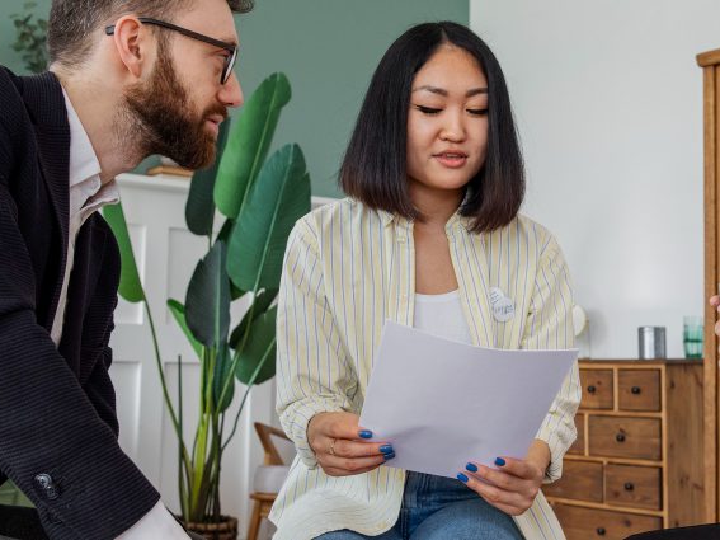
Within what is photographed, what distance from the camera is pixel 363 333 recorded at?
1.60 meters

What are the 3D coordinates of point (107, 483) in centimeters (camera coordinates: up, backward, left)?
(-18, -91, 22)

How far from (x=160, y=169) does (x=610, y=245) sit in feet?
6.69

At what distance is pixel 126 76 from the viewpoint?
1.32m

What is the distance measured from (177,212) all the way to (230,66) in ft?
10.4

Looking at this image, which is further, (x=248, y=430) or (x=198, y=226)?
(x=248, y=430)

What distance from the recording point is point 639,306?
4.57m

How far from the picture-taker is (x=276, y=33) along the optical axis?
196 inches

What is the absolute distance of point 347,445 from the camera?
1401mm

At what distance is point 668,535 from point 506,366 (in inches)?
10.6

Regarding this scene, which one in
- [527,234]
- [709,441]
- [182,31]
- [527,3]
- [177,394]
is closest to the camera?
[182,31]

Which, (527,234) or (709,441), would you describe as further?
(709,441)

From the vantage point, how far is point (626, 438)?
385cm

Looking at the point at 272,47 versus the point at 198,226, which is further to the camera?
the point at 272,47

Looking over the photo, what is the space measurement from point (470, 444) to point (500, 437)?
0.13 ft

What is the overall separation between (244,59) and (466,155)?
11.1 feet

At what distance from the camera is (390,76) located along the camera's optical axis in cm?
169

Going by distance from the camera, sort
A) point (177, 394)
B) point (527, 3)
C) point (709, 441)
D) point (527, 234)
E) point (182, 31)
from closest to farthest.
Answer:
1. point (182, 31)
2. point (527, 234)
3. point (709, 441)
4. point (177, 394)
5. point (527, 3)

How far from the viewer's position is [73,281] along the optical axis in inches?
51.9

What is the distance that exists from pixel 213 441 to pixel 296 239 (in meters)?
2.16

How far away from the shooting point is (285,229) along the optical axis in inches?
138

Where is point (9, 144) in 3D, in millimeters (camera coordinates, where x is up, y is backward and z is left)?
(125, -1063, 347)

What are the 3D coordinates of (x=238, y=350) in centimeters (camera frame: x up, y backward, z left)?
(-27, -362, 42)
